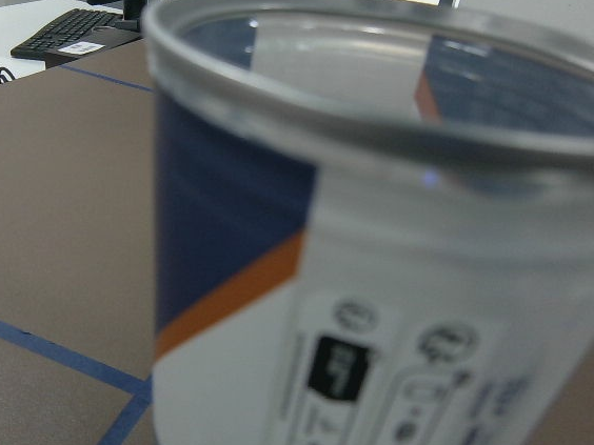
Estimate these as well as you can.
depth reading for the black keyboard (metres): 1.141
